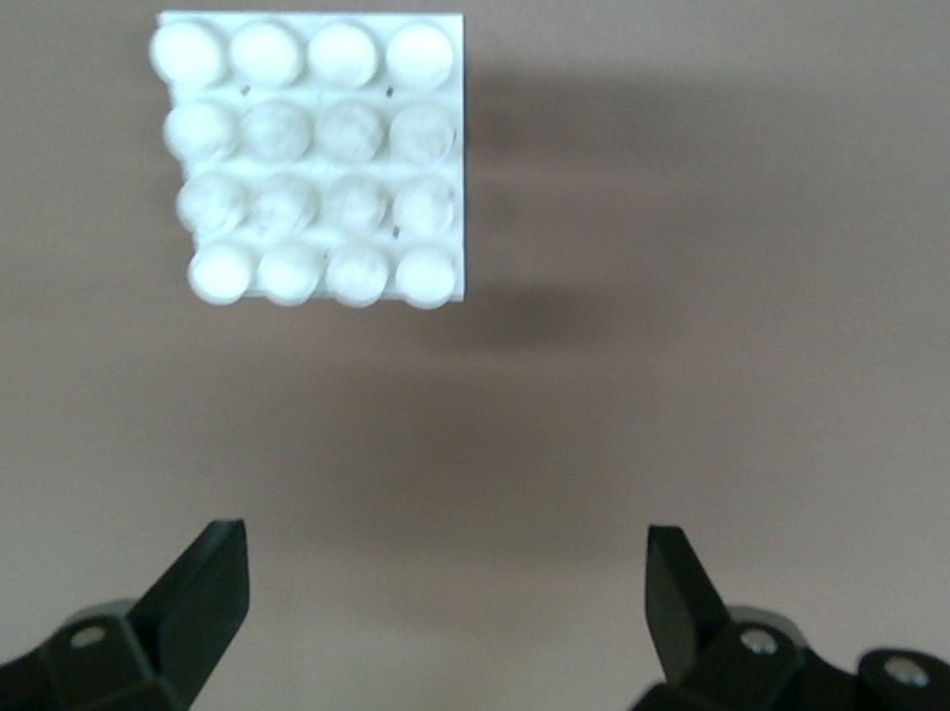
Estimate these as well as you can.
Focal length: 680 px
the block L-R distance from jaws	67 millimeters left.
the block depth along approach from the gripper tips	144 millimeters.
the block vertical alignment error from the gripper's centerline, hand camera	117 millimeters up.
